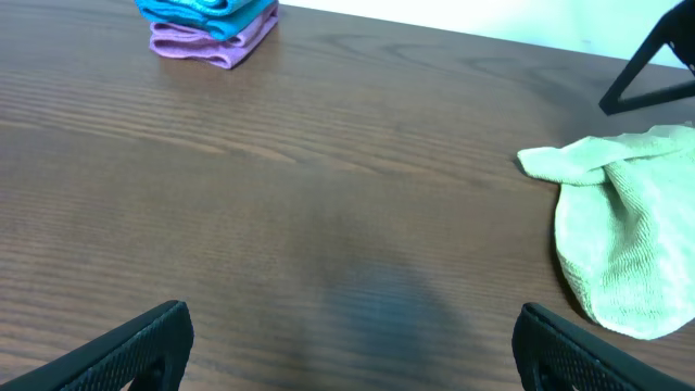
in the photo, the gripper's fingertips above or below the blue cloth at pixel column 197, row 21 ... below
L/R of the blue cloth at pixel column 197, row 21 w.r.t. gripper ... left
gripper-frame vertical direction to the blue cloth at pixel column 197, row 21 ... up
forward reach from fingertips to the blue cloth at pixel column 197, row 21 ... 341 millimeters
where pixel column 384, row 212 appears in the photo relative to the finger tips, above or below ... above
